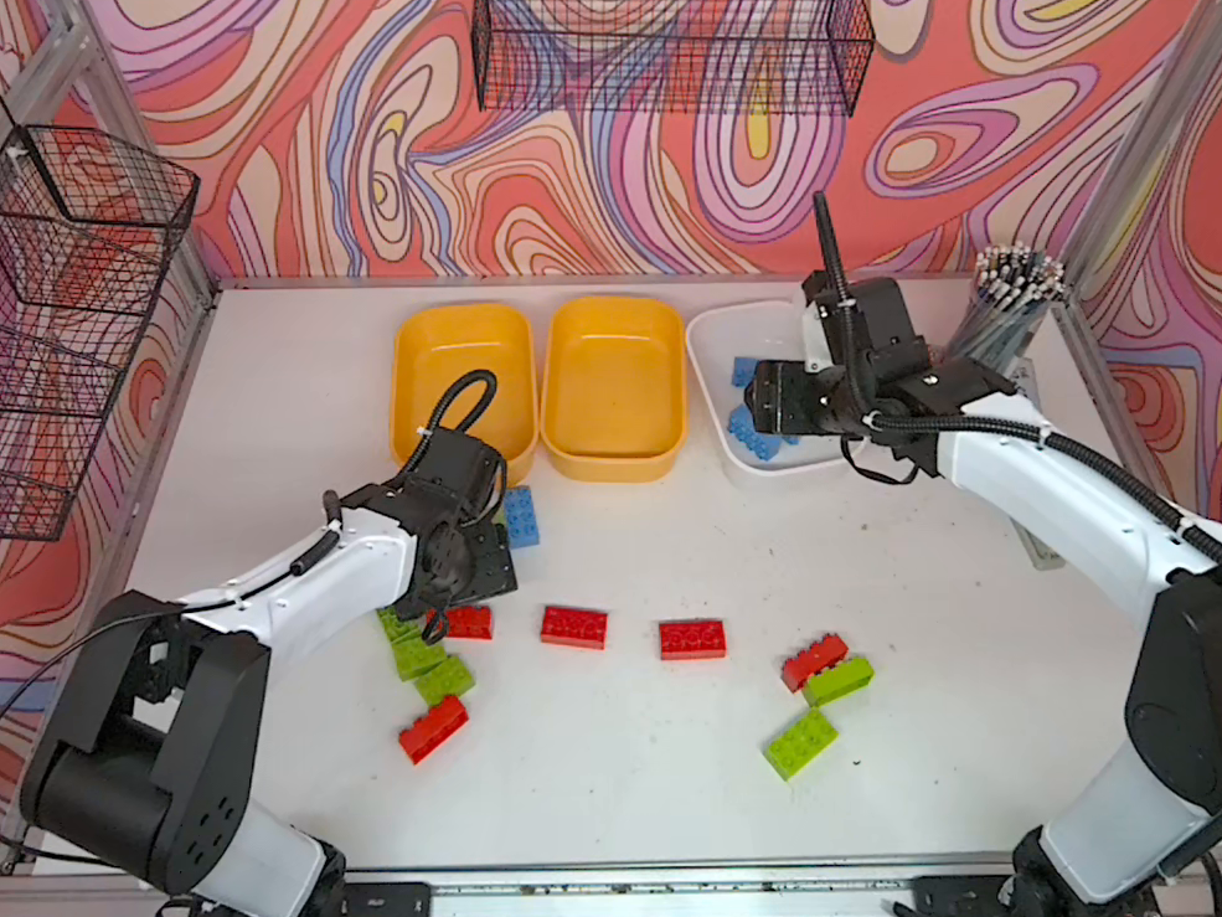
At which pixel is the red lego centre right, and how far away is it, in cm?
(679, 640), 90.1 cm
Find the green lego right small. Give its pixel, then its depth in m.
(847, 676), 0.867 m
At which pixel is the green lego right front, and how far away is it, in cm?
(799, 746), 83.4 cm
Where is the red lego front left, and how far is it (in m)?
(429, 733), 0.824 m
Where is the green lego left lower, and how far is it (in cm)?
(450, 679), 86.9 cm
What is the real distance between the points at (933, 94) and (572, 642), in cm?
75.5
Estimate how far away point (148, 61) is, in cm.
102.5
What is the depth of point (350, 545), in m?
0.597
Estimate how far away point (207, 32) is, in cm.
100.9
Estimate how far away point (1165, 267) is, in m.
1.096
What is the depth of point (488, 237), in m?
1.239
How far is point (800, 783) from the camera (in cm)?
82.5
